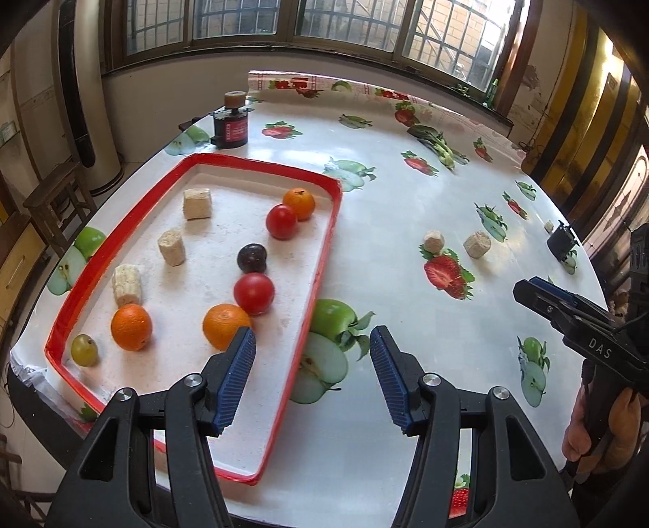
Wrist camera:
Give me the depth of the spot at (330, 408). In cm, please. Answer in a sentence.
It's 16.0 centimetres away.
What's the length of the vector from the spot at (142, 312) to the spot at (442, 262)? In cm, please. Tell me briefly.
~30.2 centimetres
Depth reading at the spot at (248, 451)? In cm, please. Tell me briefly.
Around 13.1 centimetres.
